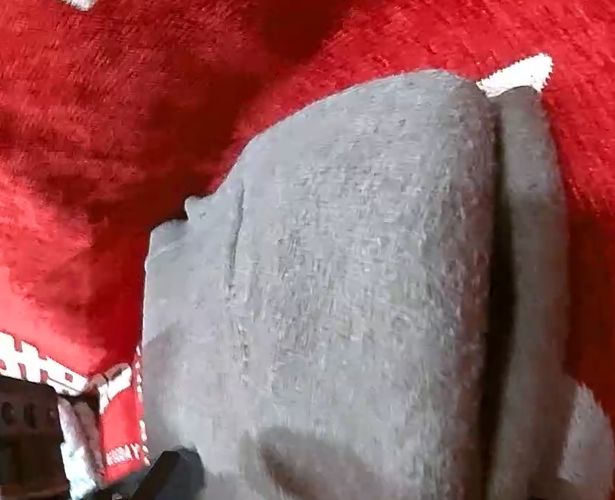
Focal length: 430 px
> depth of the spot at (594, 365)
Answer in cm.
8.8 centimetres
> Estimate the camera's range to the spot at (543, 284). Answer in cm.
8.6 centimetres
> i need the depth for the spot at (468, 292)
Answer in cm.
8.2 centimetres
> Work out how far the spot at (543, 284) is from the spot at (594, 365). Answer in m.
0.028 metres
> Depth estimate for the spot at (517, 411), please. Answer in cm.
8.0 centimetres
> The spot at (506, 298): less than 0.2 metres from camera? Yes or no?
yes
